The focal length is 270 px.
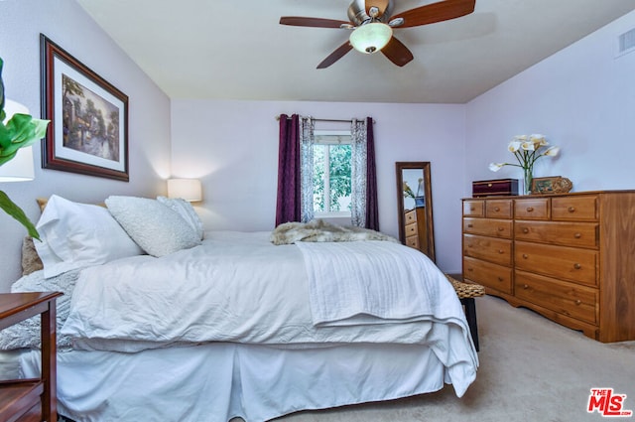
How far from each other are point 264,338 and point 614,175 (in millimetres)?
2913

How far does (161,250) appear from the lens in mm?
1566

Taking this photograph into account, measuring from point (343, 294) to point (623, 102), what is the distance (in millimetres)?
2721

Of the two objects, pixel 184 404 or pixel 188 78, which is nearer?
pixel 184 404

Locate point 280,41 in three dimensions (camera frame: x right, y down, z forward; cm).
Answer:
(-32, -144, 229)

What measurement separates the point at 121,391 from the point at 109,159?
68.0 inches

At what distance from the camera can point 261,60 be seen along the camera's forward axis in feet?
8.50

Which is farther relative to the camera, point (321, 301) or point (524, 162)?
point (524, 162)

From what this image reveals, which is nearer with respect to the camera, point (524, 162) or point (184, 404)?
point (184, 404)

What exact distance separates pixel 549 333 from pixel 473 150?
245 centimetres

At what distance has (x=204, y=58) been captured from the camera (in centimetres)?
254

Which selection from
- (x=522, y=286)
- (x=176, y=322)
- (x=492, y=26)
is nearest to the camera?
(x=176, y=322)

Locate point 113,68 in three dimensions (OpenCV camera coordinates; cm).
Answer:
(-169, -119, 224)

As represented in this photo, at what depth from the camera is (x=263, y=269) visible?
52.2 inches

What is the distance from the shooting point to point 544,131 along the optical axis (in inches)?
108

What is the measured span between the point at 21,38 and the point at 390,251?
7.40ft

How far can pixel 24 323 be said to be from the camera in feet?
3.81

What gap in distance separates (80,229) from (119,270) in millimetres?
294

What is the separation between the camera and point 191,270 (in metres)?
1.31

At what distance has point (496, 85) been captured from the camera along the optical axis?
3285 millimetres

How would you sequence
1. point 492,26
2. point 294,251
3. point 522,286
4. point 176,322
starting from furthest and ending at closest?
point 522,286 > point 492,26 > point 294,251 > point 176,322

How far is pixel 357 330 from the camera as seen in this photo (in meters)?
1.29

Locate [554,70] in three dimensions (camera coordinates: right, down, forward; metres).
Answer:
(2.29, -1.36, 2.62)
